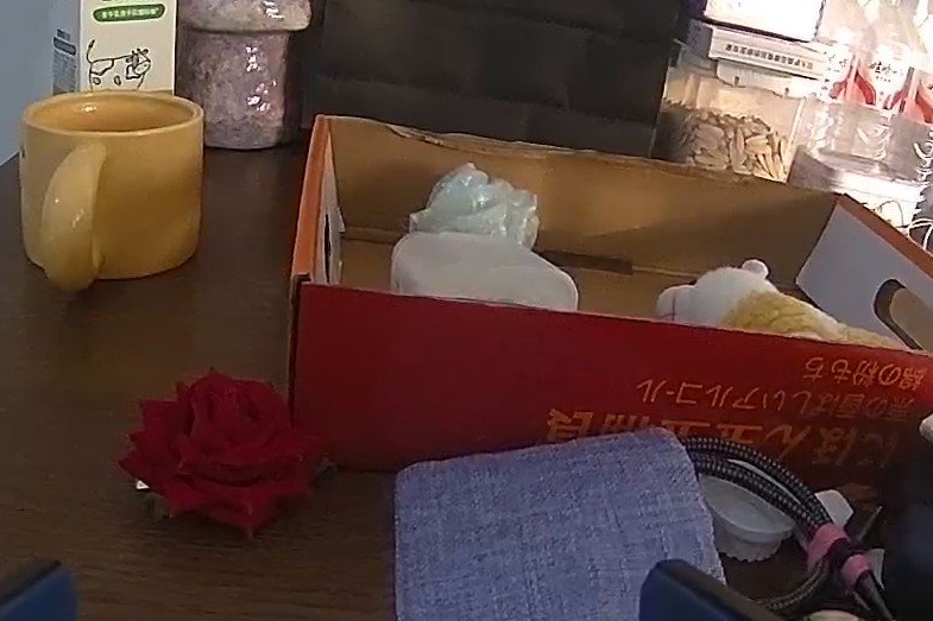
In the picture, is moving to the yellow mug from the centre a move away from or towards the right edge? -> away from
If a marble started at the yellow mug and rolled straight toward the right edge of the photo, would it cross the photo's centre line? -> yes
